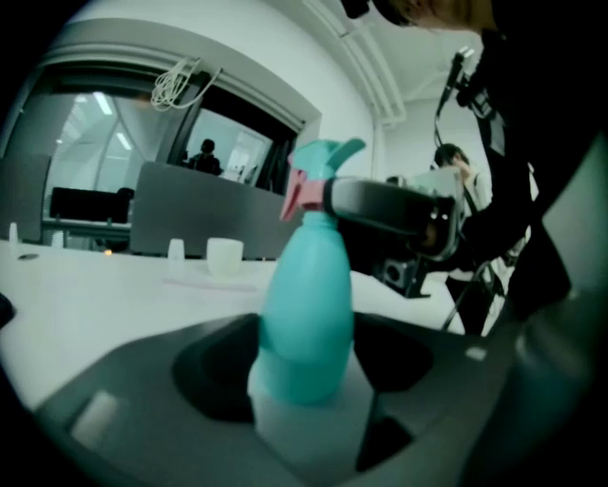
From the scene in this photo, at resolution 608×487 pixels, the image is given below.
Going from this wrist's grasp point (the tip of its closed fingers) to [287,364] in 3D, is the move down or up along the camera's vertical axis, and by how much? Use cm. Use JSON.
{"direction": "down", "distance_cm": 2.0}

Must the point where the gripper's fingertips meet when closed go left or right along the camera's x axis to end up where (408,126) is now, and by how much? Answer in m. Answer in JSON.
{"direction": "right", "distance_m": 1.445}

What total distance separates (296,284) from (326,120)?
122.5 centimetres

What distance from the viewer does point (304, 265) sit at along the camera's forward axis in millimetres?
75

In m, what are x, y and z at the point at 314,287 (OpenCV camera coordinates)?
(0.004, 0.022, 0.070)

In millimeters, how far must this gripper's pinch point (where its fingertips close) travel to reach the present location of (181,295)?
225

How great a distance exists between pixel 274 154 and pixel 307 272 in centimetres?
125.9

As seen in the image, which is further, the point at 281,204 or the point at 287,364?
the point at 281,204

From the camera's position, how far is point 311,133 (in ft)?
2.841

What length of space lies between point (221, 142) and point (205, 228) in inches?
35.97

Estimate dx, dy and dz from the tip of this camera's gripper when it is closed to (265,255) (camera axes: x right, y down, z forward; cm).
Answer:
(-15.4, -1.3, 39.3)

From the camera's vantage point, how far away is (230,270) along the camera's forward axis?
295 mm

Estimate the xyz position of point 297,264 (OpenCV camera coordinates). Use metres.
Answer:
(-0.005, 0.011, 0.076)

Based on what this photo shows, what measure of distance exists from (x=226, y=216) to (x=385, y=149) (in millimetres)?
2280

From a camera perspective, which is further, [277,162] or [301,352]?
[277,162]

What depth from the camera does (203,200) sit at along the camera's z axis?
1.117ft

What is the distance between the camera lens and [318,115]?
823 millimetres

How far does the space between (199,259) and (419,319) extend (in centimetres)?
57.5

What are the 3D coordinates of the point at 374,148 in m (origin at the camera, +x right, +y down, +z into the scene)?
(0.902, -1.259, 1.579)

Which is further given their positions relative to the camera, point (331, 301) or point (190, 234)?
point (190, 234)

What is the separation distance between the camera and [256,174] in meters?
1.103

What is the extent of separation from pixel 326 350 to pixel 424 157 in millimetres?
2271

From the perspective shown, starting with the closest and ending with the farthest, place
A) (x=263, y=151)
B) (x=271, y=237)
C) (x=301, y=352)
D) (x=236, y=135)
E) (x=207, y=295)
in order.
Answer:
(x=301, y=352) < (x=207, y=295) < (x=271, y=237) < (x=236, y=135) < (x=263, y=151)

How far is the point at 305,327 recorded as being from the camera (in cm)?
6.4

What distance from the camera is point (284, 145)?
977 mm

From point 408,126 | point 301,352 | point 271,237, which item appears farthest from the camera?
point 408,126

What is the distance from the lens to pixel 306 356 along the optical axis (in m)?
0.063
